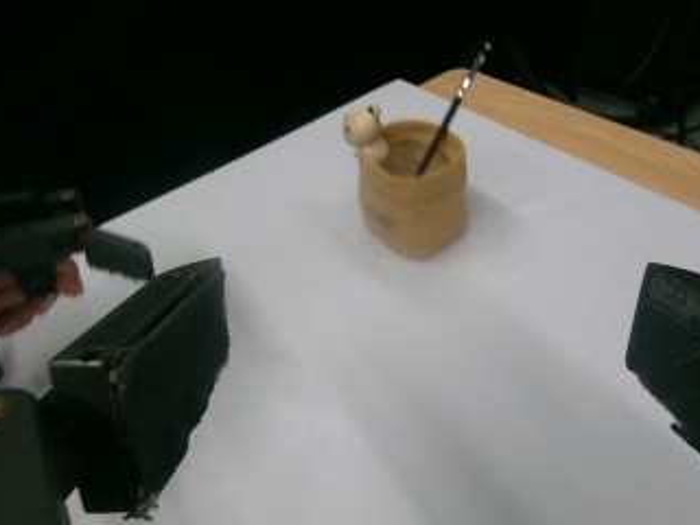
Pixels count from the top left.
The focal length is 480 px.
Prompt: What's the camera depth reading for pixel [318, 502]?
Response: 25.0 centimeters

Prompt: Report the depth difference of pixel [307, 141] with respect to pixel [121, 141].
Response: -46.2 centimeters

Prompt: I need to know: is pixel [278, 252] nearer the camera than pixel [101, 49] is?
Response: yes

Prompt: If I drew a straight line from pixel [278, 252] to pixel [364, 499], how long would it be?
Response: 20.6 centimeters

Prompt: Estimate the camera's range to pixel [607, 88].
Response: 153.7 centimeters

